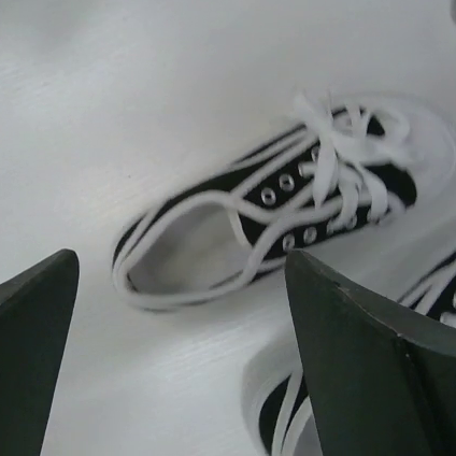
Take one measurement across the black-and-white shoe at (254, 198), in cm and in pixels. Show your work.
Real span ≈ 22.2 cm
Edge pixels: (113, 264), (436, 115)
Apparent span = sqrt((436 - 113)^2 + (264 - 115)^2) = 356 px
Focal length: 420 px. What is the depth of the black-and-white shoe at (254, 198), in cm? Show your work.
Depth = focal length * real span / apparent span = 420 * 22.2 / 356 = 26.2 cm
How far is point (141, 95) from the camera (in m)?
0.324
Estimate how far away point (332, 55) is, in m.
0.309
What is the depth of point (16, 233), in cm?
33.4
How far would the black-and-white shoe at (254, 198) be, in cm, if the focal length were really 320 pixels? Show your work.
Depth = focal length * real span / apparent span = 320 * 22.2 / 356 = 20.0 cm
